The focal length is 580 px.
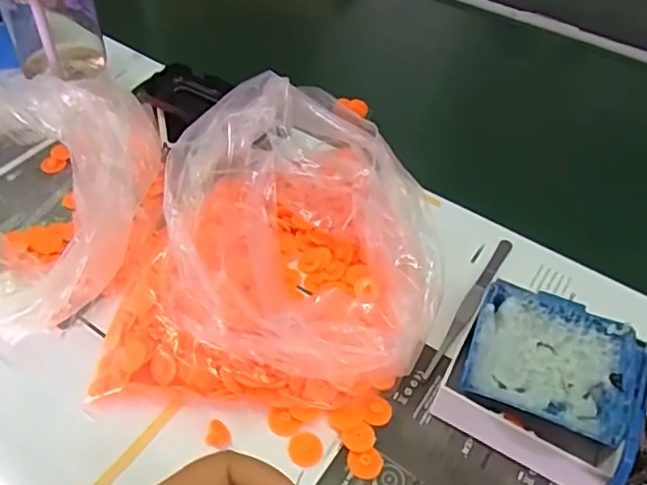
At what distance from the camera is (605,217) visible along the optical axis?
0.821 m

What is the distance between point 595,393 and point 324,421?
0.182m

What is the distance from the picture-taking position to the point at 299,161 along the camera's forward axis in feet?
1.476

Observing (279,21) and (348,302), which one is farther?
(279,21)

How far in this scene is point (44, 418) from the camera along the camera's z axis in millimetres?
383

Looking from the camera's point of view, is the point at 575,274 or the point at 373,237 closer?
the point at 373,237

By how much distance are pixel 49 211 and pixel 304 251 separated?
0.751 feet

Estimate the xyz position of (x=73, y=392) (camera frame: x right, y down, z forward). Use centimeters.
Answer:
(-17.5, 10.5, 39.3)

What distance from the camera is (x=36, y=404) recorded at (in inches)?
15.17

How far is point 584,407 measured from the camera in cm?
39.5

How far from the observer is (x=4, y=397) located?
385mm

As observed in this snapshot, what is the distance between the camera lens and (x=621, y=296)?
18.71 inches

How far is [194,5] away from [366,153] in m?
0.876

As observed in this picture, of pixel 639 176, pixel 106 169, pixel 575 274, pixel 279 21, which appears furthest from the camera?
pixel 279 21

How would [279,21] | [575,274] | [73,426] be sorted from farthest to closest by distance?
1. [279,21]
2. [575,274]
3. [73,426]

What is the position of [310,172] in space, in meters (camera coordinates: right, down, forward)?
(-0.010, -0.054, 0.444)

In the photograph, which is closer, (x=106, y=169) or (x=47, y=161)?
(x=106, y=169)

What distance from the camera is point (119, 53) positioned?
62.2 cm

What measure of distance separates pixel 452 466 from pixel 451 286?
0.470 ft

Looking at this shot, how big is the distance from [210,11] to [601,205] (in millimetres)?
845

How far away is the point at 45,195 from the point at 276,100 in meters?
0.232

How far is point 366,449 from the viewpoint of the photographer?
1.238 ft

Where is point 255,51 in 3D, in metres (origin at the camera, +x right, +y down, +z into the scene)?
(-0.155, -0.433, 1.301)
